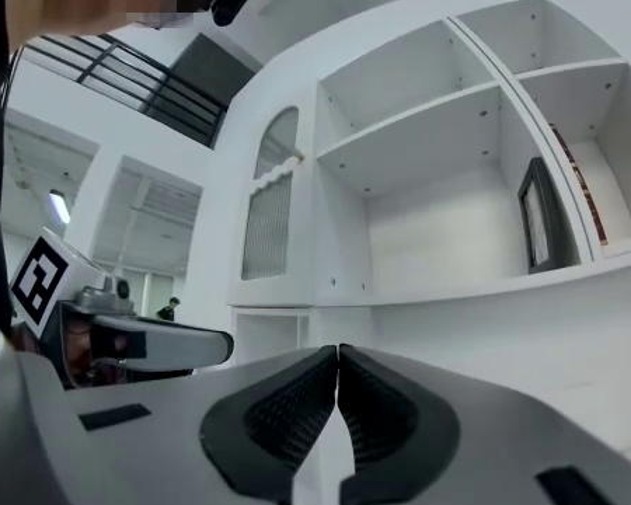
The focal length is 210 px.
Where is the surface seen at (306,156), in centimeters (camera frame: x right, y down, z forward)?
(-2.4, -21.9, 46.1)

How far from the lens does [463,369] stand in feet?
1.258

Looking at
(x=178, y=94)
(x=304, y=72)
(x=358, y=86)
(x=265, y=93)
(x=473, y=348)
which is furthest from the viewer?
(x=178, y=94)

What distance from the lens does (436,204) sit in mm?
488

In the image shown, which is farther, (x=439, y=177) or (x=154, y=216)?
(x=154, y=216)

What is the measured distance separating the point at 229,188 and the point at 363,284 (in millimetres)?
1265

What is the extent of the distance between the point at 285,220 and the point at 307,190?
8.6cm

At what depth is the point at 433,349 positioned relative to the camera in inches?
17.27

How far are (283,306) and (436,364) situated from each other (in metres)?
0.379

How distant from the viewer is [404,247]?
0.527 metres

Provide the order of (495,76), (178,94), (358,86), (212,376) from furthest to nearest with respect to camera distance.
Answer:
(178,94) → (358,86) → (495,76) → (212,376)

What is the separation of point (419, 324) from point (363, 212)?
34.2 centimetres

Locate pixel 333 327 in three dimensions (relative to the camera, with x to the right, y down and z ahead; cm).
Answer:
(3.2, 14.5, 40.0)

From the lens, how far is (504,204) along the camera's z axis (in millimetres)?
374

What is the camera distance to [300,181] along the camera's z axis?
0.450 meters

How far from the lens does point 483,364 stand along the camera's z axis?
0.358 metres

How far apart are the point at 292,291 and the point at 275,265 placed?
0.085 m

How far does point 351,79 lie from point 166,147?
1903mm

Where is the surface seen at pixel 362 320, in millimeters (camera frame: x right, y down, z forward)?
(111, 165, 493)

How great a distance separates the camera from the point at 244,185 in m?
0.631

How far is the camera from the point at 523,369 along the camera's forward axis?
11.63 inches

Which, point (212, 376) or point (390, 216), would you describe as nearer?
point (212, 376)

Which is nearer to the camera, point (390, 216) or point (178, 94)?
point (390, 216)
